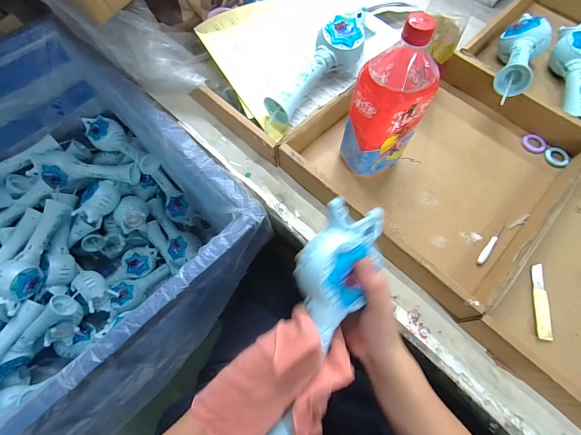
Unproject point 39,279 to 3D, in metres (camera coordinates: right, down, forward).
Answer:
(-0.517, 0.128, 0.639)

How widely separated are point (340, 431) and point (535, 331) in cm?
28.6

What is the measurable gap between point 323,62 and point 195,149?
0.245 metres

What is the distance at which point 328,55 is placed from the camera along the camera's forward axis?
488mm

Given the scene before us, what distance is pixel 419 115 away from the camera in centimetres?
38.7

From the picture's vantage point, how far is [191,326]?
1.683 feet

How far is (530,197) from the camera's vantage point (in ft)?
1.543

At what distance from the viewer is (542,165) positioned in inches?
19.74

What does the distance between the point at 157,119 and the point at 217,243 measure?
238 mm

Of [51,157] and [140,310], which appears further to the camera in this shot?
[51,157]

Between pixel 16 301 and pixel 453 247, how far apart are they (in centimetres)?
79.7

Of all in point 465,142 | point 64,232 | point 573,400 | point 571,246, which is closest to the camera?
point 573,400

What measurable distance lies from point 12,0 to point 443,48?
2.984 feet

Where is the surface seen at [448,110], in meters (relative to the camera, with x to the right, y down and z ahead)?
(0.286, -0.193, 0.545)

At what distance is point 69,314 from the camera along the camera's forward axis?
636 millimetres

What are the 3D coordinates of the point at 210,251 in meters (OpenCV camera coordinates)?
(-0.109, 0.046, 0.418)

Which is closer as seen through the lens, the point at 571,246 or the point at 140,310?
the point at 140,310

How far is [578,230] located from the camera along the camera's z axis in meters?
0.441

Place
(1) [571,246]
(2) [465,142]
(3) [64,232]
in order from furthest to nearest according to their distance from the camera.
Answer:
1. (3) [64,232]
2. (2) [465,142]
3. (1) [571,246]

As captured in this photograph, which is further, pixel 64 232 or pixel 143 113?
pixel 64 232

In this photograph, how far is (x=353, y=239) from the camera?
0.279 metres

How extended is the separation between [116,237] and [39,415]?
0.508 m

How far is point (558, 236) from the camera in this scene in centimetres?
43.6
